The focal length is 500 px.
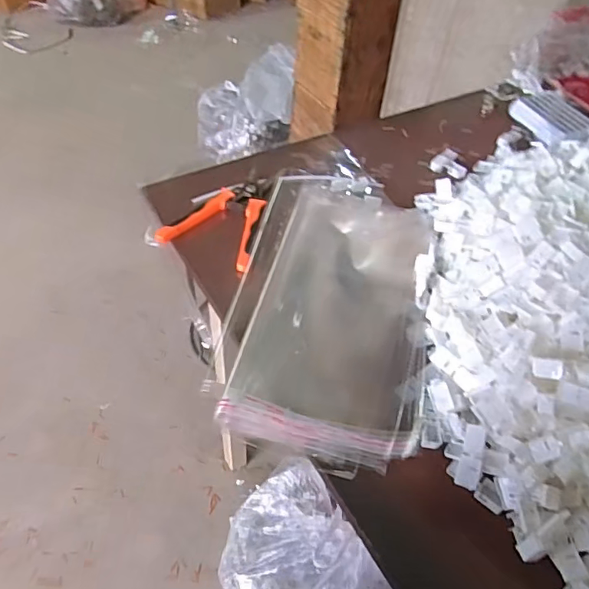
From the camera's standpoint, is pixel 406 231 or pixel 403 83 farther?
pixel 403 83

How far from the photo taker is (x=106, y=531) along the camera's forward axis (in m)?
1.05

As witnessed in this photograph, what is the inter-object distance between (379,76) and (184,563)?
4.476 feet

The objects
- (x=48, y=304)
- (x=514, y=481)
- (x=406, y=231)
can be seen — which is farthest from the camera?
(x=48, y=304)

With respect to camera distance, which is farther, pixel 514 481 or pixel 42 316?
pixel 42 316

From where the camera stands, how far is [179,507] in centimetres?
110.9

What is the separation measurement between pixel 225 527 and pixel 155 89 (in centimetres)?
198.2

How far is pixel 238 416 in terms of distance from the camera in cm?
47.7

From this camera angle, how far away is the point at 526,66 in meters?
0.98

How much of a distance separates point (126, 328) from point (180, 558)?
26.80 inches

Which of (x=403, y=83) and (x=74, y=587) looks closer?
(x=74, y=587)

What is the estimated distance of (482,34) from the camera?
115.7 cm

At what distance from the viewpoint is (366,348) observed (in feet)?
1.82

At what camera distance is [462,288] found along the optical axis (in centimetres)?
53.5

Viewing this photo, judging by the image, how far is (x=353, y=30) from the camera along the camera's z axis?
1323mm

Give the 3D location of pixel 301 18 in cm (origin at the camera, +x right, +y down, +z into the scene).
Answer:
(1.9, -79.9, 144.1)

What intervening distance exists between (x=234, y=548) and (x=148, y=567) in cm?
18.9

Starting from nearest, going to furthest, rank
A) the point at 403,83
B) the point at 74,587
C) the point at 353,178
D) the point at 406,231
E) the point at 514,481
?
the point at 514,481
the point at 406,231
the point at 353,178
the point at 74,587
the point at 403,83

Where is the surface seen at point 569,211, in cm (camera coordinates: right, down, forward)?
(30.4, -9.2, 55.0)

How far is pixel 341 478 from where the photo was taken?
0.45 metres

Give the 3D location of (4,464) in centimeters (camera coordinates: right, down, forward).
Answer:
(-66.9, 39.2, 114.8)

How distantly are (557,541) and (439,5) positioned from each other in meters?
1.23

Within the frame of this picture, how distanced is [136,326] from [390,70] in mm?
1058
